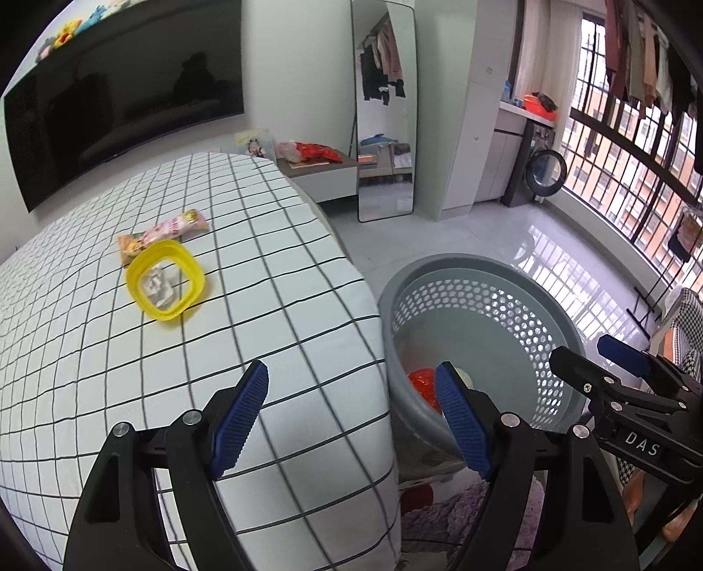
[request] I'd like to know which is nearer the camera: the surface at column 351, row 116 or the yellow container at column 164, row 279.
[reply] The nearer one is the yellow container at column 164, row 279.
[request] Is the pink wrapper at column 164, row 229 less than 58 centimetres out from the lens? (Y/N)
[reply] Y
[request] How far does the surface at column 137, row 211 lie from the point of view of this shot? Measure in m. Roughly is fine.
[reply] That's 0.34 metres.
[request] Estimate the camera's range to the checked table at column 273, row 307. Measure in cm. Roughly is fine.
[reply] Depth: 22 centimetres.
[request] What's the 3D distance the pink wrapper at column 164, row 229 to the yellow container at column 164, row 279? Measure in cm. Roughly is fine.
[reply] Just about 9 centimetres.
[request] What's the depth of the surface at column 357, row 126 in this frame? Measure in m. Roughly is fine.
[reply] Somewhere near 1.26 metres.
